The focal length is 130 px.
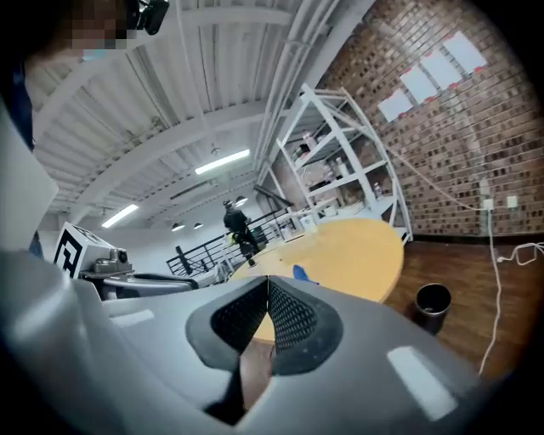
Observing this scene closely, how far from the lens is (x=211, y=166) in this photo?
239.9cm

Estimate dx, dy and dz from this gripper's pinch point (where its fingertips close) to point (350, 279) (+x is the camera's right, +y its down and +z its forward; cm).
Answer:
(25.2, 14.5, 22.3)

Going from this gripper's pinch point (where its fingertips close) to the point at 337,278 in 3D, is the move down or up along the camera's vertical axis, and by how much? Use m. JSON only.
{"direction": "down", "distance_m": 0.156}

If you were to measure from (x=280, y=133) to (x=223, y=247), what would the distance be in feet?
9.670

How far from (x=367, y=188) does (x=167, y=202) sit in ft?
15.885

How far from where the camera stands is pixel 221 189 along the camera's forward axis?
4495mm

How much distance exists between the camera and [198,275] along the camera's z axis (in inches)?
124.87

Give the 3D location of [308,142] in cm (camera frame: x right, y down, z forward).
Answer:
(43.4, -82.1, 132.8)

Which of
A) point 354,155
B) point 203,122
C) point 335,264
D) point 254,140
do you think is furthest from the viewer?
point 254,140

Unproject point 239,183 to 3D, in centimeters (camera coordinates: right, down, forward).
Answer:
(-114.2, -111.7, 462.3)

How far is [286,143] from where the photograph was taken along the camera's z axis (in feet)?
5.379

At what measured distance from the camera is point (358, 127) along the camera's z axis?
0.959m

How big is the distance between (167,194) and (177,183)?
0.441m

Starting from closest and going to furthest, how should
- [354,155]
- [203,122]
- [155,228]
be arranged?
[354,155], [203,122], [155,228]

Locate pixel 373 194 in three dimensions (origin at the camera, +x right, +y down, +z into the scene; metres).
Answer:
(0.817, -0.151, 0.851)

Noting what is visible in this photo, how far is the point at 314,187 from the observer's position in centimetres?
158.2

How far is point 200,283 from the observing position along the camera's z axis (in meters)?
2.868

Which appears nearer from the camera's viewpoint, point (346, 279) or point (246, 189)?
point (346, 279)

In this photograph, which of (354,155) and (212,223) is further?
(212,223)

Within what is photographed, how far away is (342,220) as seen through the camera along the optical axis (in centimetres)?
86.6

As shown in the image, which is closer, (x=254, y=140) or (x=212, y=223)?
(x=254, y=140)

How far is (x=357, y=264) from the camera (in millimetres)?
373

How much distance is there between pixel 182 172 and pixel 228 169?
1247 mm

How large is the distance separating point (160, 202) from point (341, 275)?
4581mm

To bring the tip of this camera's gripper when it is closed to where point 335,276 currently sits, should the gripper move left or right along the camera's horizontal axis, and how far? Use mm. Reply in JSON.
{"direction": "right", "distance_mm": 225}

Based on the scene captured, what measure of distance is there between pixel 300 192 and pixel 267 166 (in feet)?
5.092

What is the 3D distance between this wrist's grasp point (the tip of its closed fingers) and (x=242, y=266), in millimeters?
895
